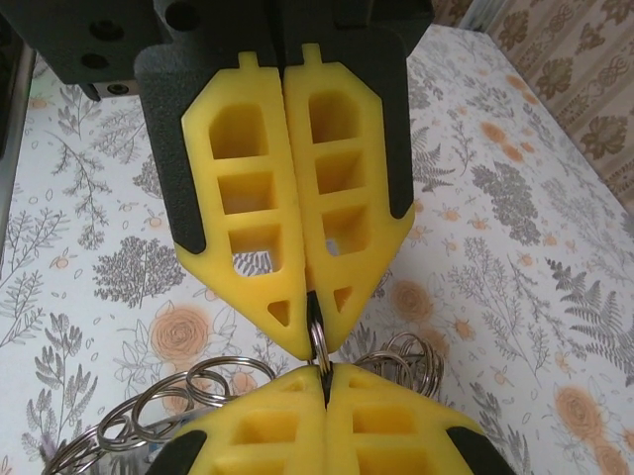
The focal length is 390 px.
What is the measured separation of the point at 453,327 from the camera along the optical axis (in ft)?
1.129

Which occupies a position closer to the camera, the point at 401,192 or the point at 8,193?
the point at 401,192

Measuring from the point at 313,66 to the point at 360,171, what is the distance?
2.3cm

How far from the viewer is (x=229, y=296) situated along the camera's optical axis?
0.079 metres

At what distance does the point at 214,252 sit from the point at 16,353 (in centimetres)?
24.6

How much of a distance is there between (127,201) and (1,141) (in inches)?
4.48

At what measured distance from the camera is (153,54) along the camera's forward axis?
0.069 meters

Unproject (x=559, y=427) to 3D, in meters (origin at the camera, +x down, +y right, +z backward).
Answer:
(0.159, 0.200, -0.319)

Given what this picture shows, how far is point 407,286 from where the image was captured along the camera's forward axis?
0.354 m

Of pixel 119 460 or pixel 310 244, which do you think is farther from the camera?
pixel 119 460

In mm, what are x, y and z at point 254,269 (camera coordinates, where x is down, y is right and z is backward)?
(27, -54, -318)

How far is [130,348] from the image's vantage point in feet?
0.853

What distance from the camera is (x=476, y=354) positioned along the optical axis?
33.5 cm

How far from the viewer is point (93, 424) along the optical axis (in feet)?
0.760

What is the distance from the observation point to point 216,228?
76 mm

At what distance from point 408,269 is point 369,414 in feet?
0.994

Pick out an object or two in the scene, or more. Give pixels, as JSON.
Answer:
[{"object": "chain", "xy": [188, 386]}]

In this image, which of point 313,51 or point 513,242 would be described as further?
point 513,242
